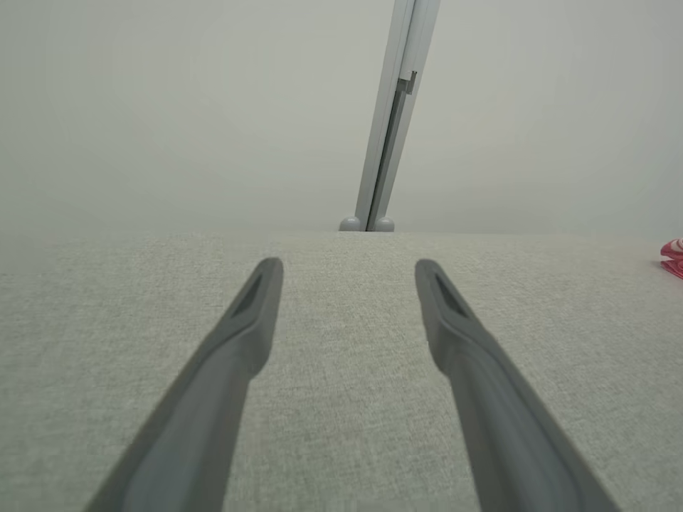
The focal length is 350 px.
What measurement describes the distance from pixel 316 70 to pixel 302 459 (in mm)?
502

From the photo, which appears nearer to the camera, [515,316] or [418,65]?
[515,316]

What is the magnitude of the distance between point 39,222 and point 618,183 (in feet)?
3.71

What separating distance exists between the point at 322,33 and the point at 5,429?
0.52 m

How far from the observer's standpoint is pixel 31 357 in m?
0.17

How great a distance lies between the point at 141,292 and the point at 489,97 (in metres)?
0.60

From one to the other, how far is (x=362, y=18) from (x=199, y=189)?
353 millimetres

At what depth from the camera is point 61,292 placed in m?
0.21

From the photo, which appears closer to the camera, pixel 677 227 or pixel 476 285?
pixel 476 285

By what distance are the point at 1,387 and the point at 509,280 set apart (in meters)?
0.33

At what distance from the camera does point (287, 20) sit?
0.46 m

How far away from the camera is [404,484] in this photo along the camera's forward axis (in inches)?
5.58

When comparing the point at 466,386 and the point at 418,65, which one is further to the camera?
the point at 418,65

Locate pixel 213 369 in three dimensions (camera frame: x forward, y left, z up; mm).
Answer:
(68, 24, -22)

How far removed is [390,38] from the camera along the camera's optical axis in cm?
49.8

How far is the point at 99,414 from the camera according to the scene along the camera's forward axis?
15.2 cm

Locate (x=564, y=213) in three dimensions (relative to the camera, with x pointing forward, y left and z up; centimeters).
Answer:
(77.0, -51.5, 9.8)

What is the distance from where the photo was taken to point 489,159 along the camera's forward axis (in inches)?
25.54

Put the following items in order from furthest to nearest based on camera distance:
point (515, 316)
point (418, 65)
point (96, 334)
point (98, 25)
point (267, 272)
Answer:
point (418, 65), point (98, 25), point (515, 316), point (96, 334), point (267, 272)

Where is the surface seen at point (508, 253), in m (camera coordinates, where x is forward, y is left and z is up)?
(0.338, -0.166, 0.003)

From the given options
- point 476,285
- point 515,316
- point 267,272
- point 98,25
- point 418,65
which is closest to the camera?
point 267,272

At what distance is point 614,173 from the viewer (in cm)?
73.9

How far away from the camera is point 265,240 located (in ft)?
0.99
